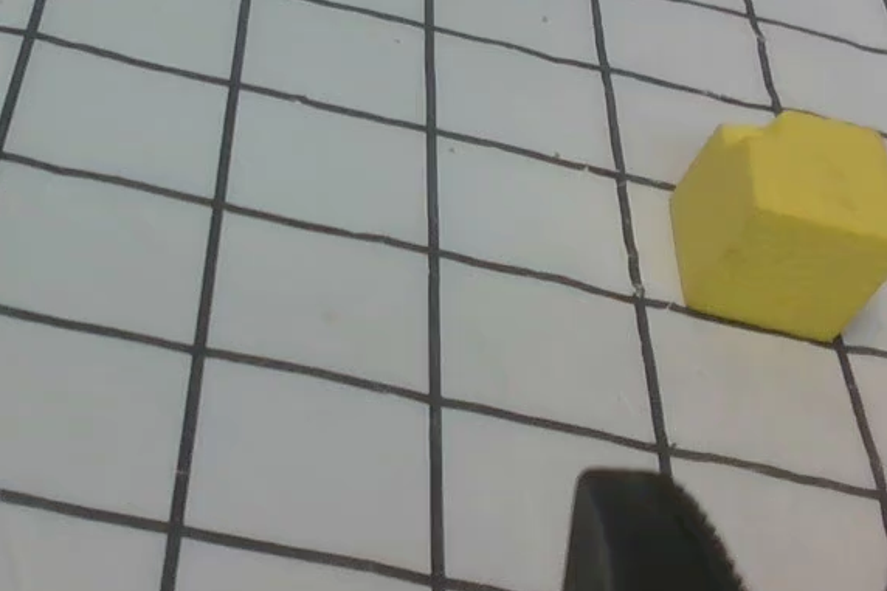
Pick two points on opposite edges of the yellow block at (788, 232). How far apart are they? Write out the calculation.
Physical size ≈ 4.7 cm
Opposite edges: (765, 330), (817, 116)
Size in the image = √((817 − 765)² + (330 − 116)²) = 220 px
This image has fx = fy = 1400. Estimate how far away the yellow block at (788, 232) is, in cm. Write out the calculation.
Depth = focal length × physical size / size in the image = 1400 × 4.7 / 220 = 29.9 cm
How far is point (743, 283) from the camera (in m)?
0.296
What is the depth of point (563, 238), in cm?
30.9
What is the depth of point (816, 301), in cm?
29.8
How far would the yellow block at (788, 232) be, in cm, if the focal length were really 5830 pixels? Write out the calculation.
Depth = focal length × physical size / size in the image = 5830 × 4.7 / 220 = 124.5 cm
